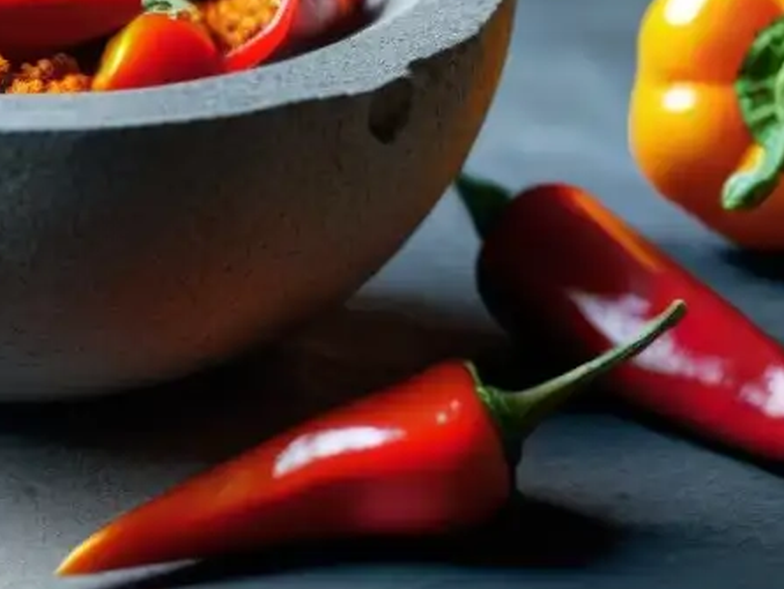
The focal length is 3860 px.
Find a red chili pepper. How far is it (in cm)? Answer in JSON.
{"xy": [355, 471], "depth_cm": 61.6}
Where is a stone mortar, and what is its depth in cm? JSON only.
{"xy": [6, 173], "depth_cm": 59.1}
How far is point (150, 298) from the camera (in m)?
0.61
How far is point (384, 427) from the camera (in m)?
0.62
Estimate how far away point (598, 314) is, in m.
0.68
